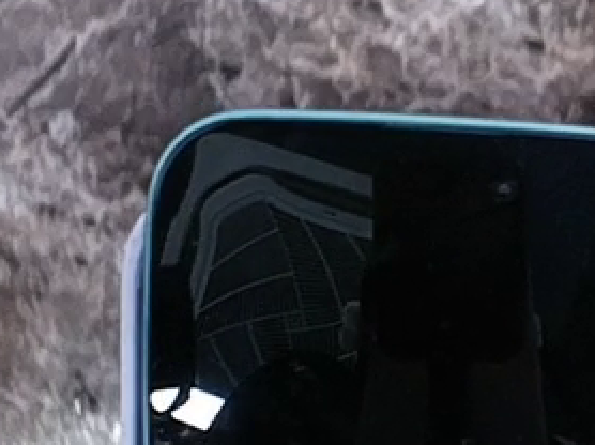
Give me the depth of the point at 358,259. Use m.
0.084 m

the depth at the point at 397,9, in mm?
107 mm

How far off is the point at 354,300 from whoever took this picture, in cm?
8.4 cm

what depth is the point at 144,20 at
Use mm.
114 mm

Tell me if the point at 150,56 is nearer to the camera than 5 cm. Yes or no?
No

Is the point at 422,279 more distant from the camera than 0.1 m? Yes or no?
No

